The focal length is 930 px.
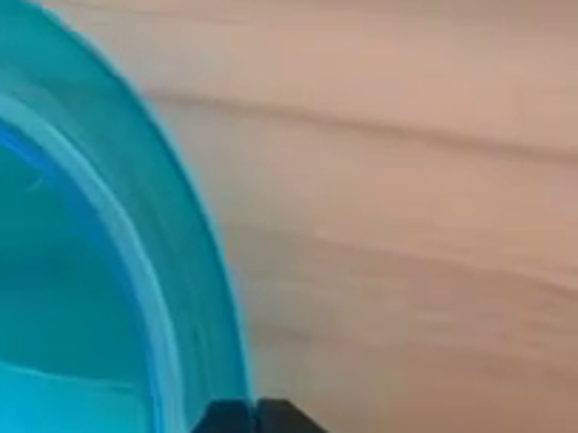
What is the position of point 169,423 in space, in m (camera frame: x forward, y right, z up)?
(0.126, -0.017, -0.029)

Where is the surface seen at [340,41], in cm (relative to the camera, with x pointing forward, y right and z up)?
(13.4, 0.7, 2.5)

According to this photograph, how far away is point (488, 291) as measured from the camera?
0.12m

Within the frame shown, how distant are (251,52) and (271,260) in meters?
0.03

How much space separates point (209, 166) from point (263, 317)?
0.94 inches

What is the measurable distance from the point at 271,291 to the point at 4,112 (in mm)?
54

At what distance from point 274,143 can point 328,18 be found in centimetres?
2.0

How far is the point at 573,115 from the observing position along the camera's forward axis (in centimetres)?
12.3

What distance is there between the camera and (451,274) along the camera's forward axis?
0.12m

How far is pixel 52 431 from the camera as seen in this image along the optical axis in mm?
130

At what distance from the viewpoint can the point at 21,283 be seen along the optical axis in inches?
5.42

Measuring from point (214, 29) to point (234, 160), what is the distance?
2.1 centimetres

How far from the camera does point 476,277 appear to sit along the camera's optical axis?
0.12 meters

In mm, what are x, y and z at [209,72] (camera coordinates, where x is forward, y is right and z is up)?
(139, -12, 21)

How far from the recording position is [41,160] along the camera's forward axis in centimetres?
14.2

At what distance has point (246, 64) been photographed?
0.450 feet

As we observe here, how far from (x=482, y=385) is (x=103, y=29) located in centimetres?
7.9

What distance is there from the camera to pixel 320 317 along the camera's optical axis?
125 millimetres
